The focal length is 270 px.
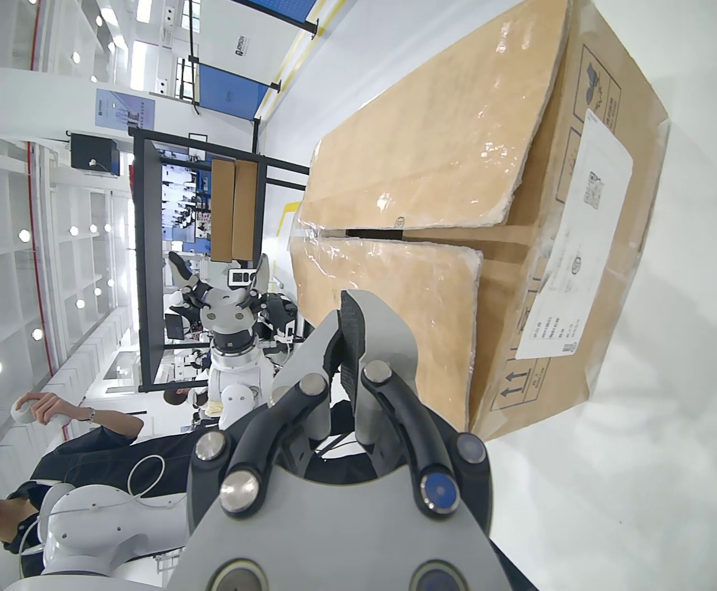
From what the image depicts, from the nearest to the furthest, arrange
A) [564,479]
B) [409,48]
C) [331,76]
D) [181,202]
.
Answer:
[564,479], [409,48], [331,76], [181,202]

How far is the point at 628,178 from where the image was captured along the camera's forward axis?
15.6 cm

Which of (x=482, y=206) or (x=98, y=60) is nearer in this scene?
(x=482, y=206)

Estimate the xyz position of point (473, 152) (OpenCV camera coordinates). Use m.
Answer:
(0.059, -0.069, 0.135)

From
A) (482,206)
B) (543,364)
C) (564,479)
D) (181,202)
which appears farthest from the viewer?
(181,202)

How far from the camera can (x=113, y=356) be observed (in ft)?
14.058

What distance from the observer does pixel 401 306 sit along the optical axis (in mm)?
193

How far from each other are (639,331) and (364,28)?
6.297ft

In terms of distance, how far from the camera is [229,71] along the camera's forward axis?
2.367 m

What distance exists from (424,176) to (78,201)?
5.547 meters

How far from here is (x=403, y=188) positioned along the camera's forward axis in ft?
0.607

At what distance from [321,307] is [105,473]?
90.6 cm

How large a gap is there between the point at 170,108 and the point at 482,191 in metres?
3.762

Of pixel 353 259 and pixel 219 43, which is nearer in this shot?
pixel 353 259

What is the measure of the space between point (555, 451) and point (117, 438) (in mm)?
1125

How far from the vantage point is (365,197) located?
22.9 cm

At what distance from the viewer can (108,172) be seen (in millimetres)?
2850

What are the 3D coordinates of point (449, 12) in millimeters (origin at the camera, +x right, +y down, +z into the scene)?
(339, -1010, 911)

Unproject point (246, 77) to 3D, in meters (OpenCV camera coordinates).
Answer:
(-1.035, -2.001, 2.445)

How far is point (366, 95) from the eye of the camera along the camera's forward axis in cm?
133.1

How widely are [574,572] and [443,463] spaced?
34.4 centimetres

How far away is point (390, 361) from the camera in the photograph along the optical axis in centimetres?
9.1

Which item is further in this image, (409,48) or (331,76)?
(331,76)
